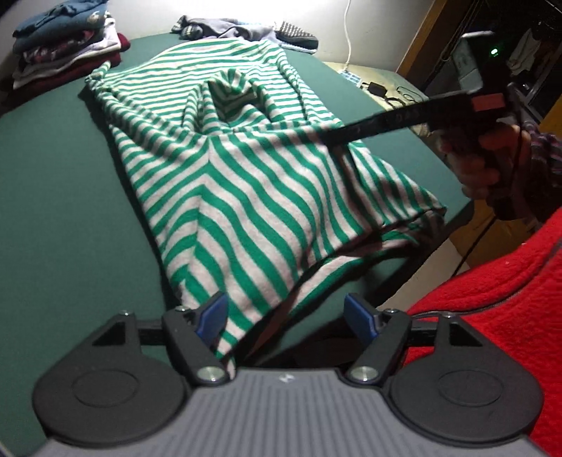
Operator: Find the distance between the green-and-white striped shirt @ (245, 182) and the camera. Report lengths in meters. Just the number.
Robot: 0.216
Operator: I need the actual distance from the spot at pixel (403, 132) to the green-and-white striped shirt @ (245, 182), not the on-screen one. Report lengths in meters. Just the number.
Robot: 0.393
Operator: What's the range from the camera to the bunched cuff @ (229, 93), in meters? Just the number.
Robot: 0.302
